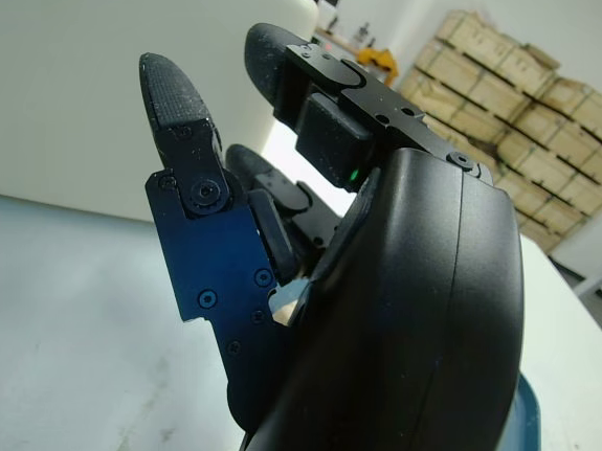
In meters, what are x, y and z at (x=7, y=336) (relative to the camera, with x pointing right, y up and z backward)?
(-0.177, -0.067, -0.184)

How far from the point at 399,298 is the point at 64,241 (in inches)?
10.89

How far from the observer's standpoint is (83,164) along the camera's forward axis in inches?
9.39

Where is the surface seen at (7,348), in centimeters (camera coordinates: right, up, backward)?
(-17.3, -7.3, -18.0)

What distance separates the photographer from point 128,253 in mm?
262

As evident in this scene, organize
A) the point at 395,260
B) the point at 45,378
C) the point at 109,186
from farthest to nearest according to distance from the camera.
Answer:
the point at 109,186
the point at 45,378
the point at 395,260

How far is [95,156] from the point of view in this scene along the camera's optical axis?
0.775ft

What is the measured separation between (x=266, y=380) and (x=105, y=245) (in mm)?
243

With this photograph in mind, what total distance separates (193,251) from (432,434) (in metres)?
0.058

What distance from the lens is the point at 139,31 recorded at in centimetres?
19.2

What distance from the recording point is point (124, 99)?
0.707ft

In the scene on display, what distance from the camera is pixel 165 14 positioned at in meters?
0.188

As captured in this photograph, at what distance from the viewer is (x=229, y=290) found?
73 millimetres

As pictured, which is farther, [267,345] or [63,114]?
[63,114]

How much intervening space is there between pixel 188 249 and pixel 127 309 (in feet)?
0.640

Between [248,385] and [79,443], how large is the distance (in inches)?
6.54

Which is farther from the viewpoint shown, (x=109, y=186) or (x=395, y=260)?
(x=109, y=186)

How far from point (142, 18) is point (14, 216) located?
181mm

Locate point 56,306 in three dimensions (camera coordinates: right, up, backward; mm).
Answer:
(-165, -54, -209)

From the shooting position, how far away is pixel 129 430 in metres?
0.181

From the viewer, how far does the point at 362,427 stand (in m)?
0.051

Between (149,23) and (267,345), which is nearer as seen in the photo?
(267,345)

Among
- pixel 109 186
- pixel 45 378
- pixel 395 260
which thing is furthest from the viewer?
pixel 109 186
